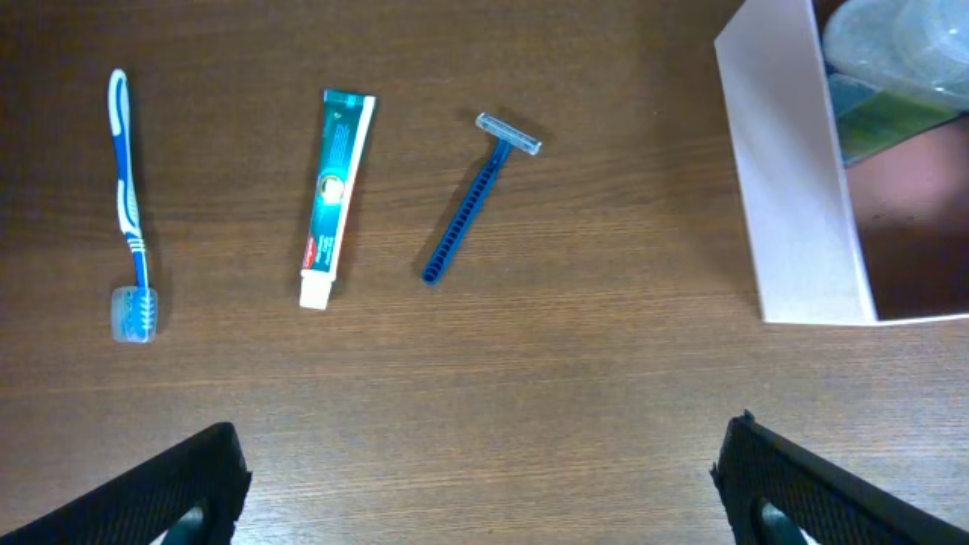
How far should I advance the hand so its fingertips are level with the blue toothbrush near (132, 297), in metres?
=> 0.206 m
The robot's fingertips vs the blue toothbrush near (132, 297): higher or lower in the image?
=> lower
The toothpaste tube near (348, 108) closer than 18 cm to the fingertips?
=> no
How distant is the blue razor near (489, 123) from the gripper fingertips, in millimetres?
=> 256 mm
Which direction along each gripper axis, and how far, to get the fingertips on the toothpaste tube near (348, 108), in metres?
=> 0.090 m to the left, then 0.027 m up, then 0.271 m forward
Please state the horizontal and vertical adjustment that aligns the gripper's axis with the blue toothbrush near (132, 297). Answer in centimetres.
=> 22.9 cm to the left, then 8.1 cm down
